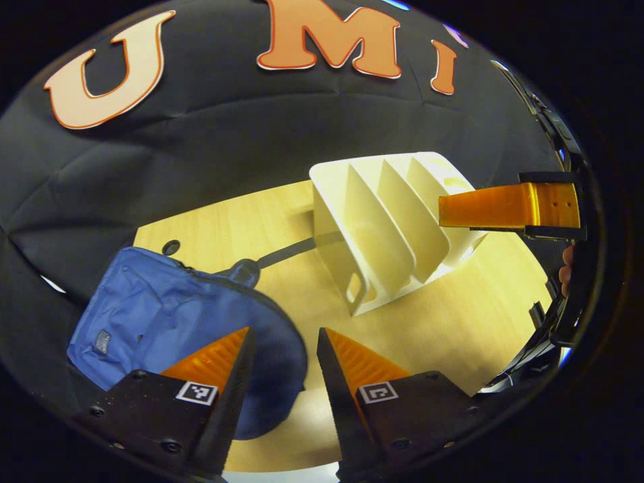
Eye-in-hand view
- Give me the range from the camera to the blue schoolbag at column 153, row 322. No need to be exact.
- Around 24 cm.
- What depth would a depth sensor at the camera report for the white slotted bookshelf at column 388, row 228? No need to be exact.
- Looks like 36 cm.
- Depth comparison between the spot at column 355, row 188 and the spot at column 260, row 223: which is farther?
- The spot at column 260, row 223 is farther.
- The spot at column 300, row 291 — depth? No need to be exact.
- It's about 42 cm away.
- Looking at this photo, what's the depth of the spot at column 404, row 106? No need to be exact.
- Maybe 48 cm.
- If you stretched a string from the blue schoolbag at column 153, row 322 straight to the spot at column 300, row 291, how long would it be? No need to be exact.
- Roughly 29 cm in a straight line.
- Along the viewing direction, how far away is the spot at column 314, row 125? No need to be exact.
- About 46 cm from the camera.
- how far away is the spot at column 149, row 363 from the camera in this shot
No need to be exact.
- Depth: 20 cm.
